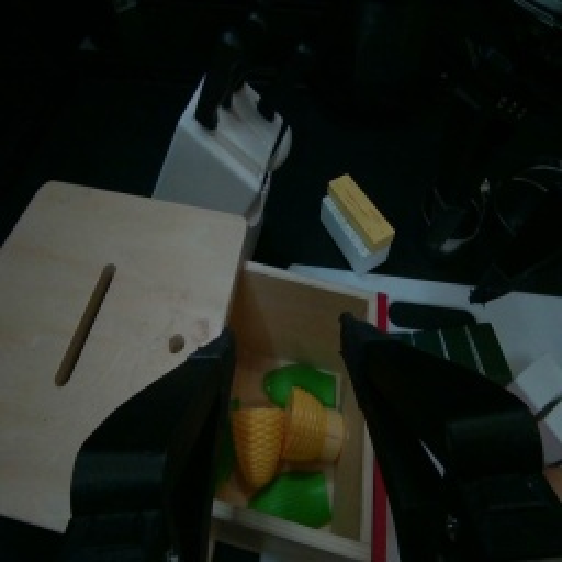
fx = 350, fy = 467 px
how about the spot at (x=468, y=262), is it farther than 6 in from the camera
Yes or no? Yes
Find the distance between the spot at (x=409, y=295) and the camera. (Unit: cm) I'd say 32.1 cm.
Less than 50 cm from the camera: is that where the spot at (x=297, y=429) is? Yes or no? Yes
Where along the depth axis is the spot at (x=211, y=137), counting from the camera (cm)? The spot at (x=211, y=137) sits about 23.3 cm away.
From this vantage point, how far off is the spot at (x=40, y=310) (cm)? Around 19.1 cm.
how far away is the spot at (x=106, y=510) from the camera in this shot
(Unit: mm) Approximately 68 mm.
